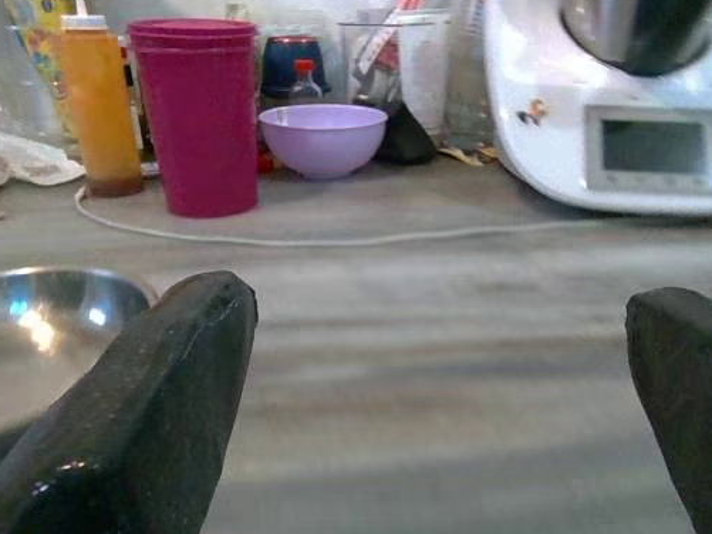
(1) what depth is pixel (482, 369) at
Solution: 12.1 in
(2) Distance of pixel (58, 456) from the lens?
Solution: 2.3 in
(3) Say the depth of pixel (458, 110).
Solution: 28.8 in
(4) Is distance camera to pixel (225, 233) smaller than 9.1 in? Answer yes or no.
Solution: no
(5) Which one is less deep in the scene, pixel (681, 378) or pixel (130, 148)?
Solution: pixel (681, 378)
